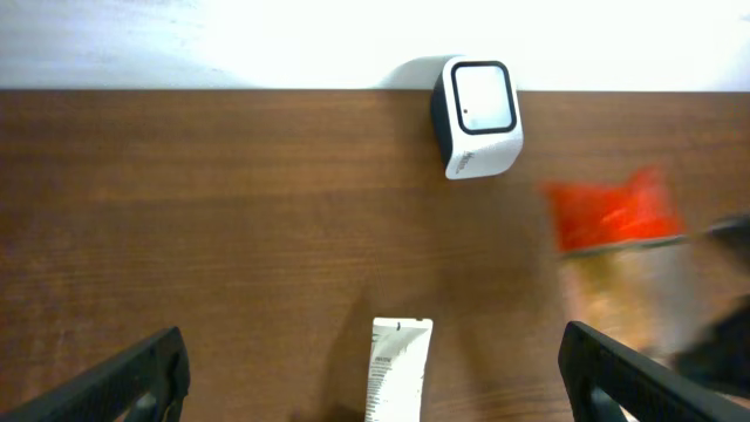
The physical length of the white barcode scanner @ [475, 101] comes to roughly 14.6 centimetres.
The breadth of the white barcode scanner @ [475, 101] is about 9.9 centimetres.
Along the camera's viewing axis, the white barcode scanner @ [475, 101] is 44.4 centimetres out.
